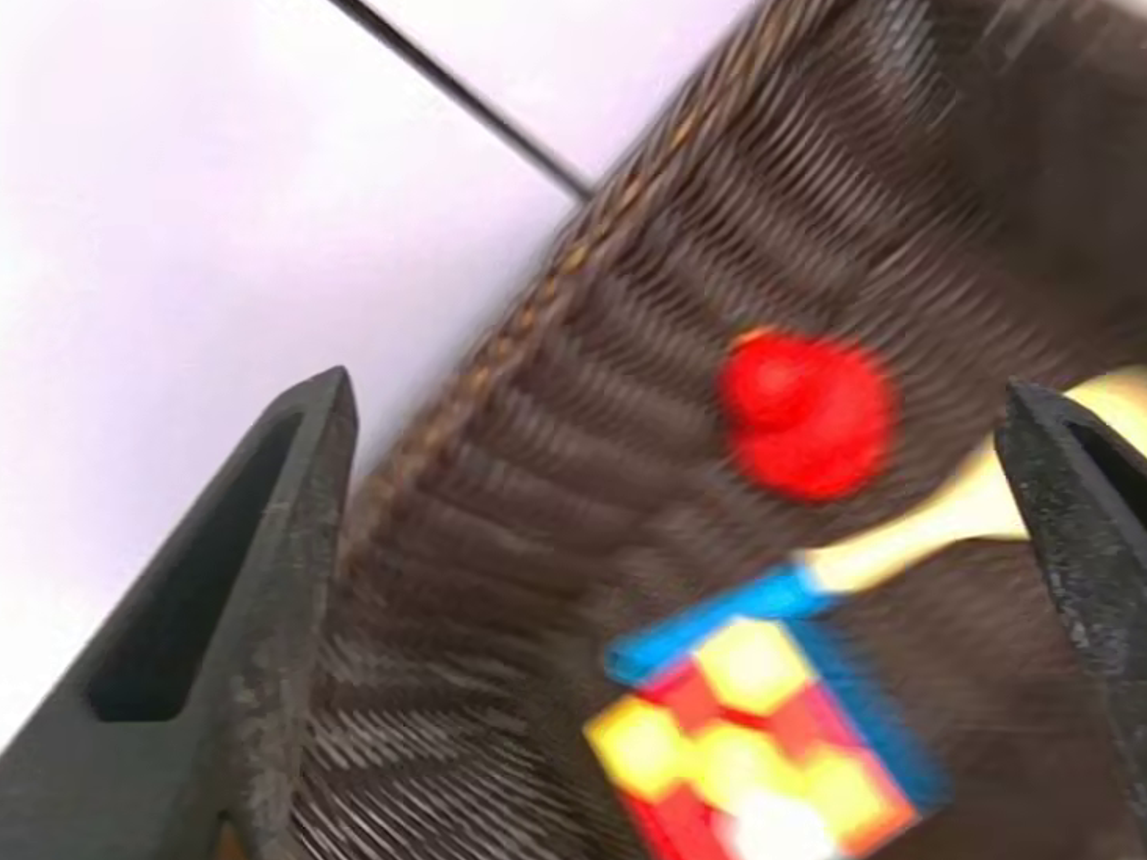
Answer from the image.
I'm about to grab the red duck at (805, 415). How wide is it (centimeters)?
Looks like 5.4cm.

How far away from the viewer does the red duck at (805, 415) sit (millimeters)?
Close to 297mm.

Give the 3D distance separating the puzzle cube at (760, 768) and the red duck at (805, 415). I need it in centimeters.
That's roughly 10.3cm.

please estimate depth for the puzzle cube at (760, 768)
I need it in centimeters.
24.8cm.

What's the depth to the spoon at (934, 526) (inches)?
11.8in from the camera.

